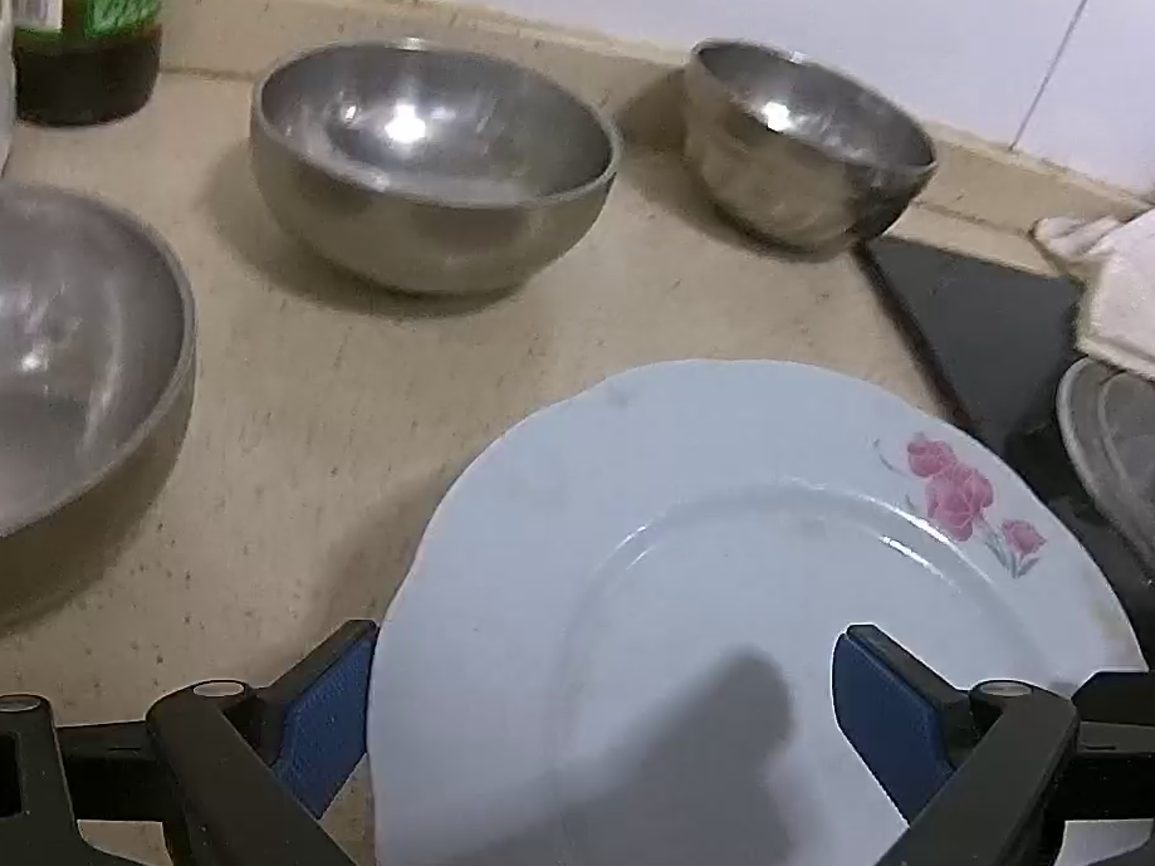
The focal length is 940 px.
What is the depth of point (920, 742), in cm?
11.5
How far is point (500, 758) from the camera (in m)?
0.135
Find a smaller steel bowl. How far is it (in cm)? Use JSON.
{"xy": [803, 155], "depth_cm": 32.9}
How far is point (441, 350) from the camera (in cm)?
27.1
